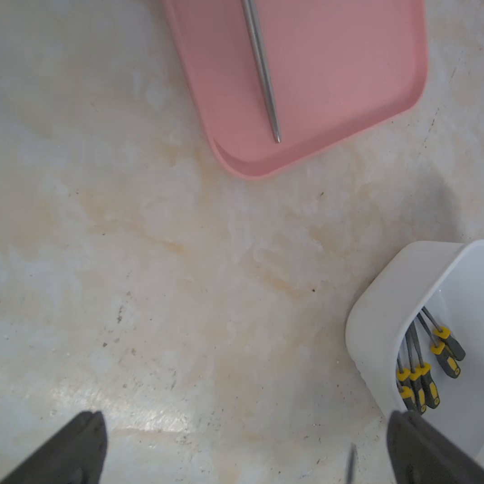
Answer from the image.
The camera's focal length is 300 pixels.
from the fingertips, is the matte pink tray near x=340, y=11 under 11 centimetres away
Answer: No.
